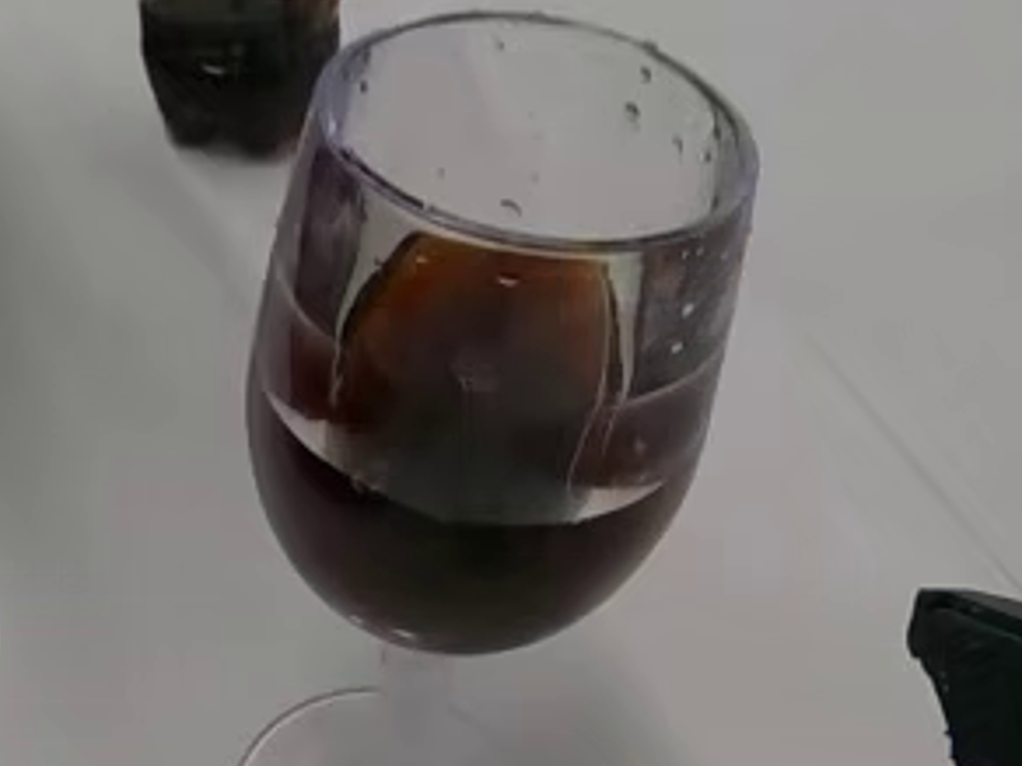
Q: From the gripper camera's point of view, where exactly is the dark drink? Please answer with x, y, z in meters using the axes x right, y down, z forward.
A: (0.021, 0.006, 0.187)
